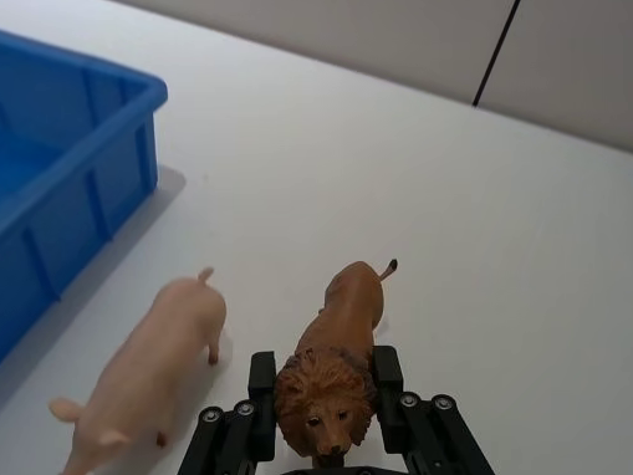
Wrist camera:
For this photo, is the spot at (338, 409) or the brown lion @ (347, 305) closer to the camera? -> The spot at (338, 409)
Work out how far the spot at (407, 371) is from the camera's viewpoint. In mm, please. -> Approx. 251 millimetres
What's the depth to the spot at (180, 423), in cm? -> Approx. 21.5 centimetres
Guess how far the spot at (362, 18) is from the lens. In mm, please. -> Approx. 456 millimetres
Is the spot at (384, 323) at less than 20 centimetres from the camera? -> No
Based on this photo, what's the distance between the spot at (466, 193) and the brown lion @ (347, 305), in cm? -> Approx. 22.2 centimetres
